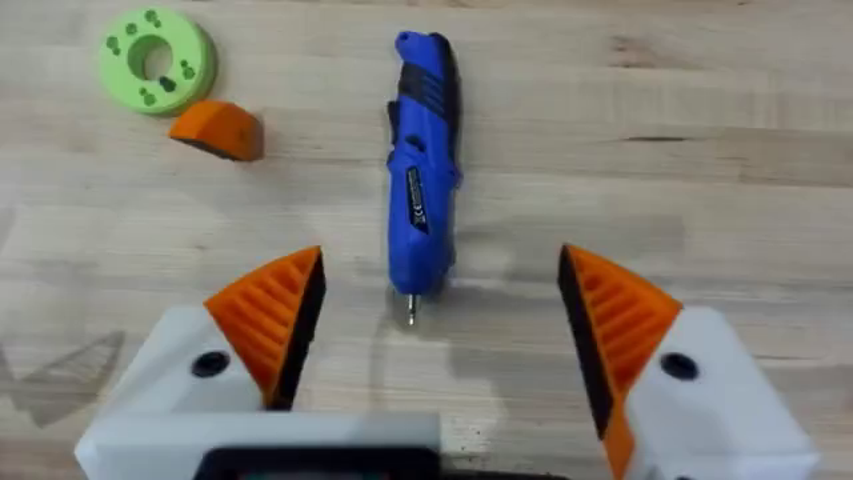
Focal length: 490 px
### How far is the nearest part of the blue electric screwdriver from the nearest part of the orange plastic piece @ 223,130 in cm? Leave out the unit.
10.9

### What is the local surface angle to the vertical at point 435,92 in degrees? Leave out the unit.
79

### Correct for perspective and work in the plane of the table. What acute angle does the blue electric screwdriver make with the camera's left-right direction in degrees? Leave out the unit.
90

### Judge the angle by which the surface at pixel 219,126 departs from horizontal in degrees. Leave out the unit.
83

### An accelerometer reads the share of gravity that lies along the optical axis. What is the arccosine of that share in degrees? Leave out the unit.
3

